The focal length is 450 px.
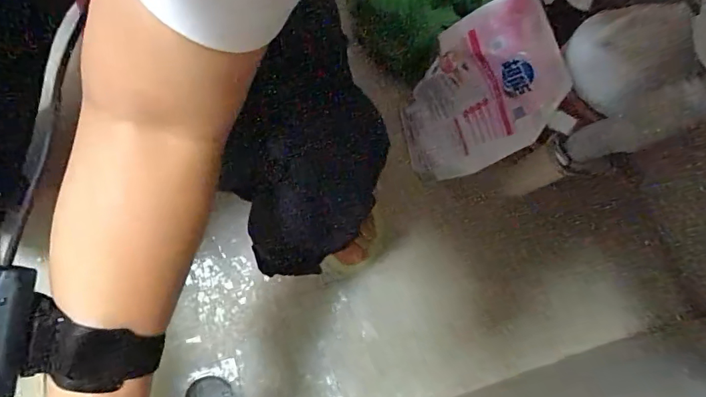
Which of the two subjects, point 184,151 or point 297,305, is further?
point 297,305

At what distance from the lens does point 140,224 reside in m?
0.245

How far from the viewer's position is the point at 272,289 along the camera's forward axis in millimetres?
673

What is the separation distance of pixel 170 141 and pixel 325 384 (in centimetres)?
51.0

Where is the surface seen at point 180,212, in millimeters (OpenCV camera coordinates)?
(-99, 8, 251)

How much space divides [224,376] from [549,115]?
0.551 meters

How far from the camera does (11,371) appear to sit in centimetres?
23.3

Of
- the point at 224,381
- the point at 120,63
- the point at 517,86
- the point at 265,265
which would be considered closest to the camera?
the point at 120,63

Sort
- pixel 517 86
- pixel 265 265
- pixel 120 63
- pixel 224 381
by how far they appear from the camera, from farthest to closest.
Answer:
pixel 224 381 → pixel 517 86 → pixel 265 265 → pixel 120 63

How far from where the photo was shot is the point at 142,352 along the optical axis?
263 millimetres

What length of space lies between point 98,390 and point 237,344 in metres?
0.421

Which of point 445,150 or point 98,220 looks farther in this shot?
point 445,150

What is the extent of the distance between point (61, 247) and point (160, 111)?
0.101 meters

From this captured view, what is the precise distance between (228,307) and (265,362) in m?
0.096

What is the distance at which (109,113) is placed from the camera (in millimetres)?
242

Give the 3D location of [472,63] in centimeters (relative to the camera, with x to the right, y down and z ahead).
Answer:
(15.9, -18.2, 62.9)

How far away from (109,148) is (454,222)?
56.3 centimetres

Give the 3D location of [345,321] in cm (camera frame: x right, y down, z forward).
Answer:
(-1.2, 18.3, 67.5)

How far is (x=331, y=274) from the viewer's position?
0.687 metres

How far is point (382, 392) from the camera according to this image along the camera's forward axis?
65.3 cm

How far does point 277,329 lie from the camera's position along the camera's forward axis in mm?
664

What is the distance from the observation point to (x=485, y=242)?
27.45 inches

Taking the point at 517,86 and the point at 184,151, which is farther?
the point at 517,86
